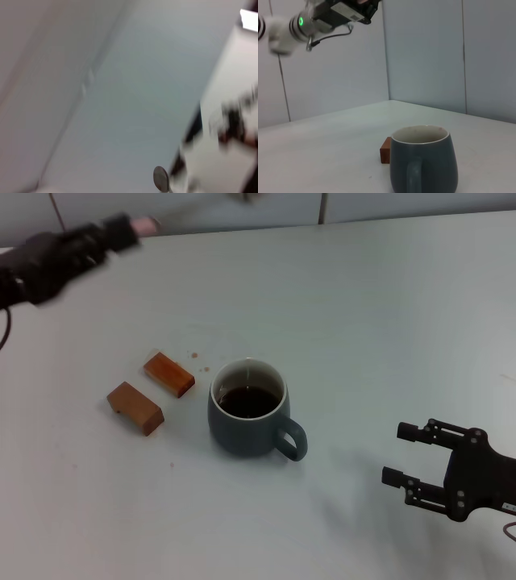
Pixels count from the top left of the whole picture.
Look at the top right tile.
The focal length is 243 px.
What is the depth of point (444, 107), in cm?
83.1
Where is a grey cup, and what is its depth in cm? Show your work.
Pixel: (424, 161)
Endpoints: (390, 159), (455, 159)
Size in the image = 455 - 390 = 65 px
True size ≈ 8.6 cm
Depth = focal length · true size / size in the image = 243 · 8.6 / 65 = 32.2 cm
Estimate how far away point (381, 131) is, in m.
0.644
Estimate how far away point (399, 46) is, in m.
0.953
